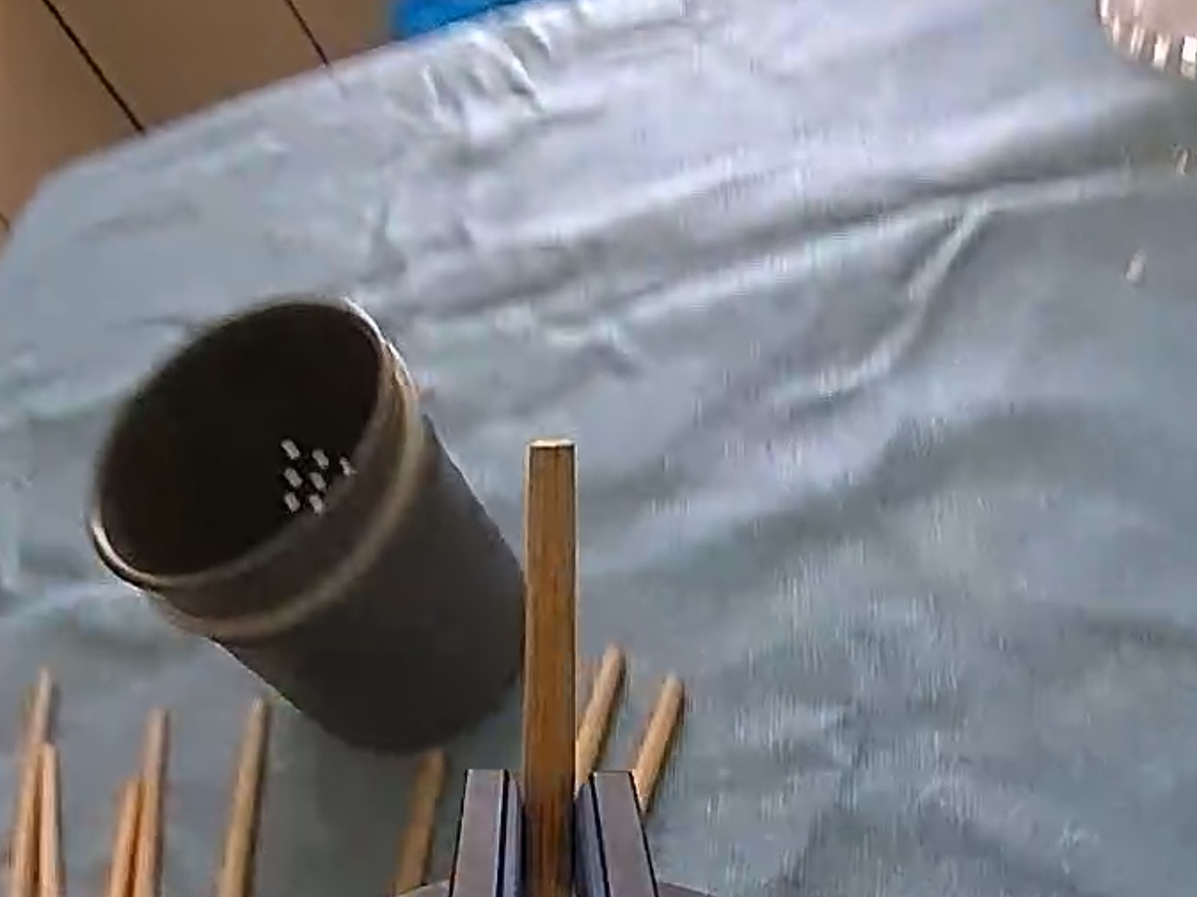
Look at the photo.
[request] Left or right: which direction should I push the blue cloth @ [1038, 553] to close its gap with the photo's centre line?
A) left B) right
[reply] A
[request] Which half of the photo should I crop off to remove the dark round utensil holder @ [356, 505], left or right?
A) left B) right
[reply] A
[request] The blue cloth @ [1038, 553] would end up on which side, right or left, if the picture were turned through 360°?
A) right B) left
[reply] A
